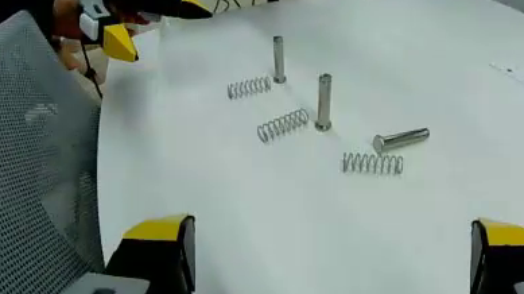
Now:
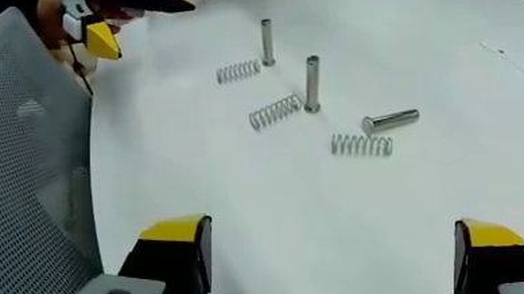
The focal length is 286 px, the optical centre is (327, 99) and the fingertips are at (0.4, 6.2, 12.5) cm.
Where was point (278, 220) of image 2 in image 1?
[287, 235]
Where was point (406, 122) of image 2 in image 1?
[417, 140]
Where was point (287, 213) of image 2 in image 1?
[297, 228]
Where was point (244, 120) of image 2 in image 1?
[253, 133]
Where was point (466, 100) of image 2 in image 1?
[476, 118]
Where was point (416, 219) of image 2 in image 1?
[427, 235]
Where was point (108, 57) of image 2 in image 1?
[125, 59]
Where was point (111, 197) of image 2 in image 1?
[119, 204]
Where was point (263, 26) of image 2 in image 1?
[275, 42]
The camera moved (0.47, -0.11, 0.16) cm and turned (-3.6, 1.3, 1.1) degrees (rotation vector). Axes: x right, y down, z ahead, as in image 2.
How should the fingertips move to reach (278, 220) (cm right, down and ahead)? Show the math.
In image 1: (287, 235)
Lens distortion: too large to triangulate
Estimated depth ≈ 19.1 cm
Right of the camera ≈ -3.6 cm
Down from the camera ≈ 8.7 cm
From the fingertips = (right, down, depth) - fingertips = (-3.6, 8.7, 19.1) - (0.4, 6.2, 12.5) = (-4.0, 2.5, 6.6) cm
Between the fingers? no
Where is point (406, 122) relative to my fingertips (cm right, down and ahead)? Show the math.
In image 1: (417, 140)
Lens distortion: small
Without the rotation = (417, 140) rotated by (3.6, -1.3, -1.1) degrees = (410, 120)
Shift in x = 410 - 406 = 4 px, too small to triangulate
Estimated depth ≈ 27.9 cm
Right of the camera ≈ 7.9 cm
Down from the camera ≈ 2.3 cm
From the fingertips = (right, down, depth) - fingertips = (7.9, 2.3, 27.9) - (0.4, 6.2, 12.5) = (7.5, -3.9, 15.4) cm
Between the fingers? no
